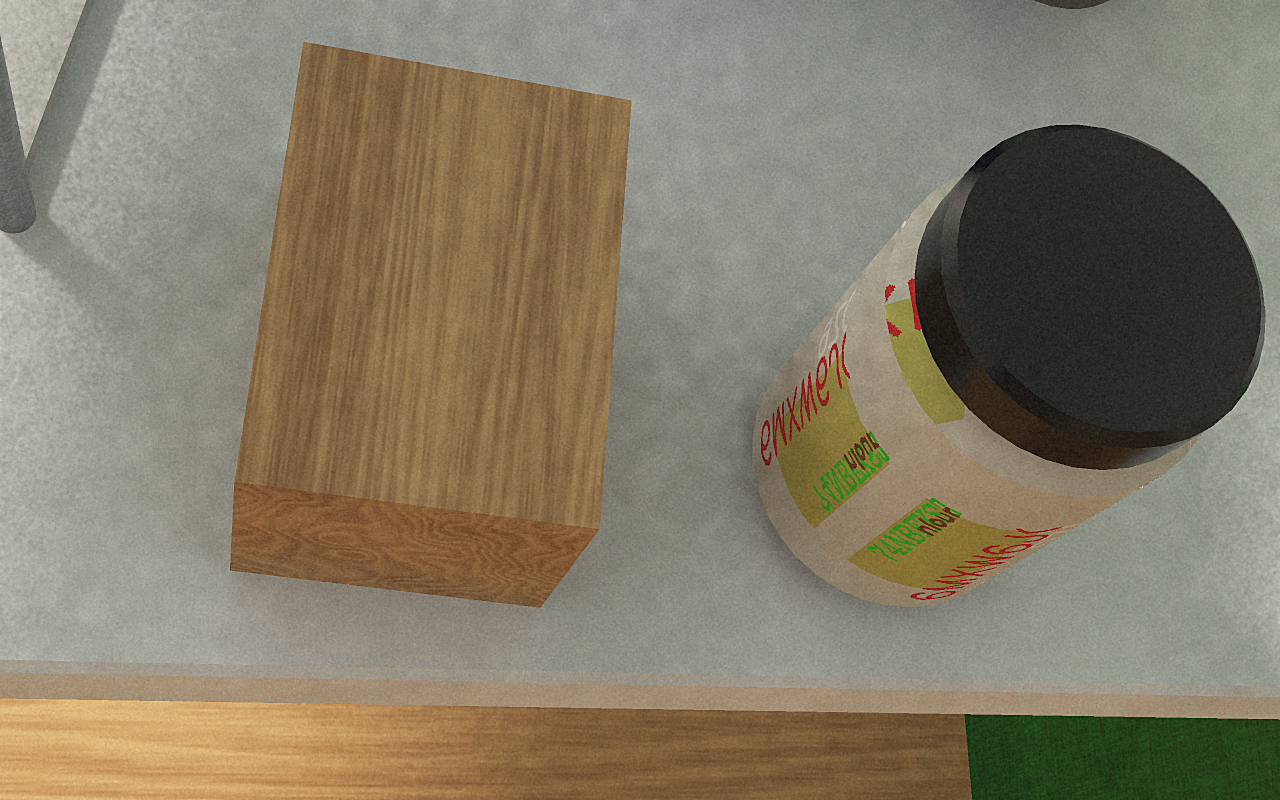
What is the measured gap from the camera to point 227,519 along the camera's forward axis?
0.336m

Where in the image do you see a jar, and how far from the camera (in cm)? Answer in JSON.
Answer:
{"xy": [1009, 366], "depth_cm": 26.8}

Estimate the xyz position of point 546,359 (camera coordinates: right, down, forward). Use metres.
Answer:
(-0.016, -0.007, 0.301)

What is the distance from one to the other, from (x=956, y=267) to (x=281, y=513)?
121 millimetres

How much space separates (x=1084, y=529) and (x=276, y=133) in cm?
19.5

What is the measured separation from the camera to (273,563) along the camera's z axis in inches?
12.83

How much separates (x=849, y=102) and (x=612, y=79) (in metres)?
0.057

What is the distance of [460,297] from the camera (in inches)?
11.86

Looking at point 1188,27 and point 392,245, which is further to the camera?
point 1188,27

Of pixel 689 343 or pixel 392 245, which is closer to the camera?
pixel 392 245

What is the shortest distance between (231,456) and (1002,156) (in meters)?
0.160

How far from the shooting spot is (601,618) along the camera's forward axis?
1.137ft

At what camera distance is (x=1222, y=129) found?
42.7 centimetres

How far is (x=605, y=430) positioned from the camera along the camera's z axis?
0.299 metres

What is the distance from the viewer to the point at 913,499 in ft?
1.002

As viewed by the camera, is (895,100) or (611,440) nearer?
(611,440)

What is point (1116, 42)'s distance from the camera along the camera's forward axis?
1.405 feet

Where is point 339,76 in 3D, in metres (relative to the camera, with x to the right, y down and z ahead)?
(-0.054, -0.058, 0.311)
